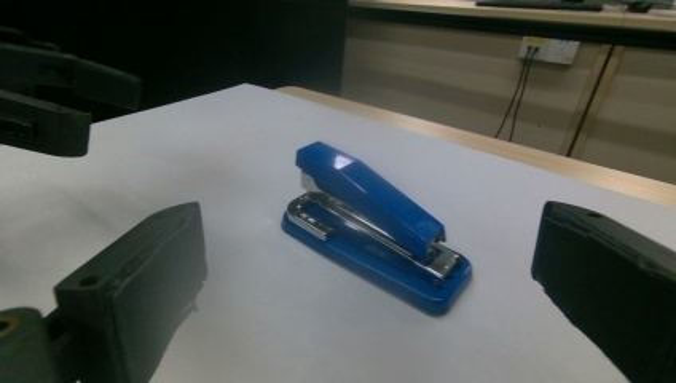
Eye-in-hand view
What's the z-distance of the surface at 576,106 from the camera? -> Roughly 48.1 inches.
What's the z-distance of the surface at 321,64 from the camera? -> Roughly 48.6 inches.
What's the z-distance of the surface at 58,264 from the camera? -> Roughly 8.9 inches.
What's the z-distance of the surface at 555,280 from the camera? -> Roughly 3.1 inches.
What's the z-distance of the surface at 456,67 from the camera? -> Roughly 54.5 inches.
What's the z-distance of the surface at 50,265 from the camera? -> Roughly 8.8 inches.
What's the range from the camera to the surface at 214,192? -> Roughly 11.8 inches.
